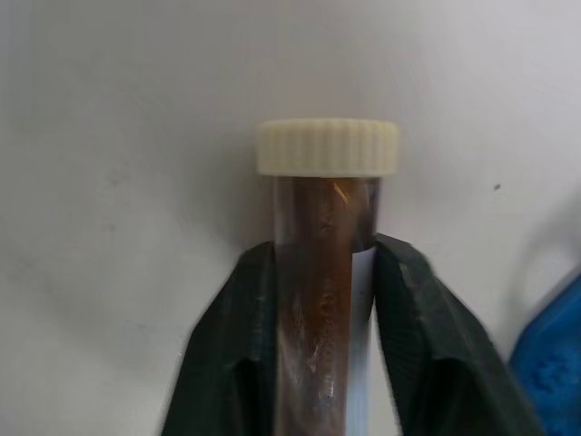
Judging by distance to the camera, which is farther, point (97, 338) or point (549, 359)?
point (549, 359)

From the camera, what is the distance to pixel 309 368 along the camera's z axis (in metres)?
0.088

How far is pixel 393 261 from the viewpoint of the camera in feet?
0.263

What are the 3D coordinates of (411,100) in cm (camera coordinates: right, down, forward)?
(3.4, -3.4, 10.1)

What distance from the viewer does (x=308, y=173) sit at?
0.077m

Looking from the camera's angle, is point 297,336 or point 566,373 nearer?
point 297,336

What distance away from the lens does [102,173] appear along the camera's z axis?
9.2 cm

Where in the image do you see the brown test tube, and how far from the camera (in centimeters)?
[321,299], 8.3 centimeters

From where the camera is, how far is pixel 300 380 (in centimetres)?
8.9

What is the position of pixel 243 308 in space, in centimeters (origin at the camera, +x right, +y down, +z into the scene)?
(-0.9, 1.7, 6.8)

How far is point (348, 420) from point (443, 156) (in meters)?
0.079

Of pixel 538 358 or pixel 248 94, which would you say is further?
pixel 538 358

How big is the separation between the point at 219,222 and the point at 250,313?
39 mm

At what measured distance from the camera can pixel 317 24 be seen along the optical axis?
0.301 feet

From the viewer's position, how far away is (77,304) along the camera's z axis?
9.9cm

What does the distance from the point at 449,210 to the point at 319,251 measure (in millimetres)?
56

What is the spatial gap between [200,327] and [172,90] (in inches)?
2.27

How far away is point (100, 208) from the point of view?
0.094 m
